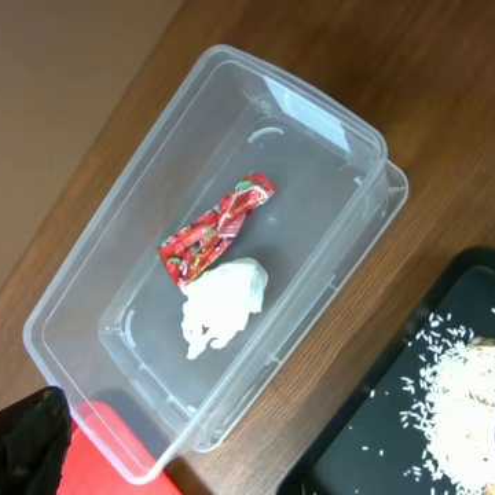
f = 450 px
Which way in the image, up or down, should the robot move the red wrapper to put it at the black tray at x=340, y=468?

down

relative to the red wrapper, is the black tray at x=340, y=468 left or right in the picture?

right

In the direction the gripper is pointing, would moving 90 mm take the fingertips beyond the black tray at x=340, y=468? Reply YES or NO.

NO.

